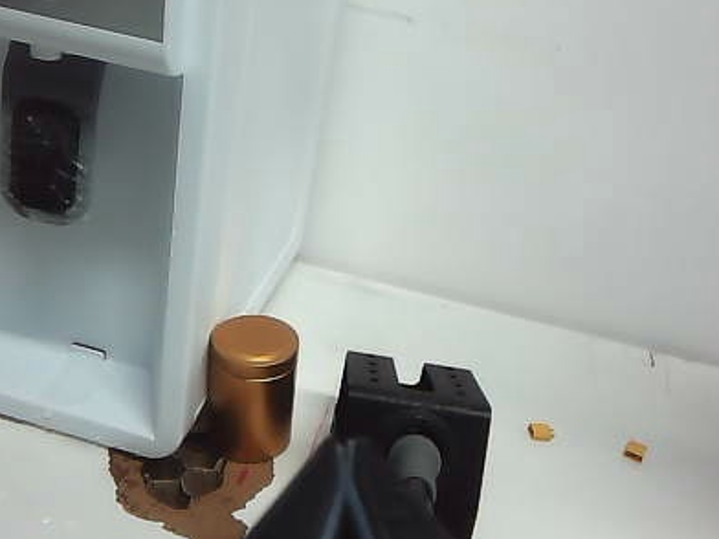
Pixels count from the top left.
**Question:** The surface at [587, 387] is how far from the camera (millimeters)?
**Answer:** Somewhere near 563mm.

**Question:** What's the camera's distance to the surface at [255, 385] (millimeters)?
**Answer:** The camera is 420mm from the surface at [255, 385].

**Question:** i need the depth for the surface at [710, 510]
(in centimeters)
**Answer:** Roughly 47.8cm.

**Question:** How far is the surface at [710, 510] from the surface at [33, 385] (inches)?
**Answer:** That's roughly 14.8in.

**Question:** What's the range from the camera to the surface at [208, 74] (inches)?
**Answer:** 13.1in or so.

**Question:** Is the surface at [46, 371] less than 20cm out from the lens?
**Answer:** nope

